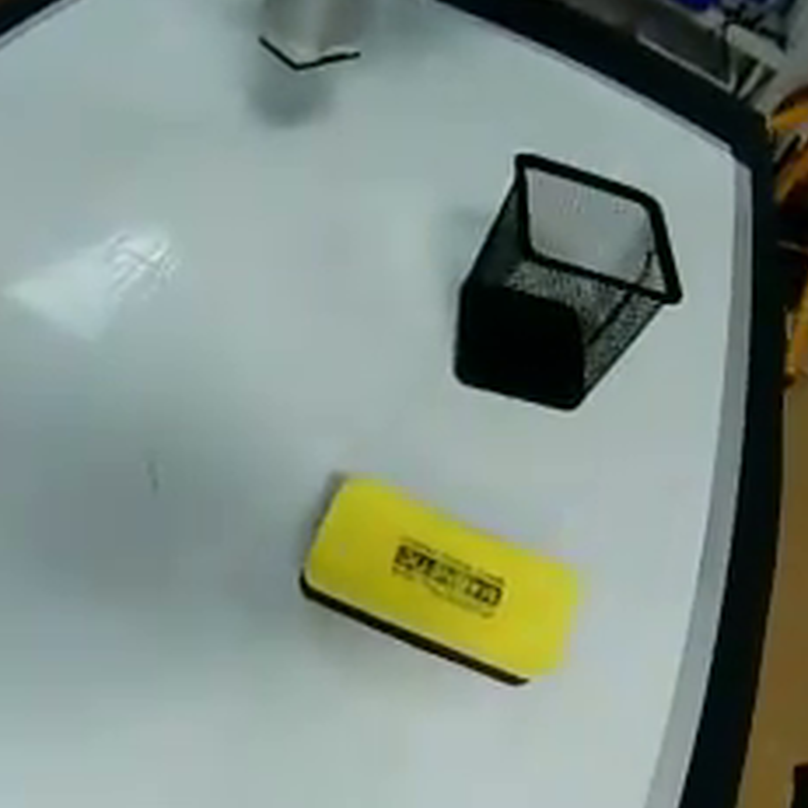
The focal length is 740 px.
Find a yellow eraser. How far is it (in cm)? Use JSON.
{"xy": [456, 592], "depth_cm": 29.0}
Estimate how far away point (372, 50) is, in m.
0.52
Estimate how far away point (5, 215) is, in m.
0.36
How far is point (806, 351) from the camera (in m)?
1.74
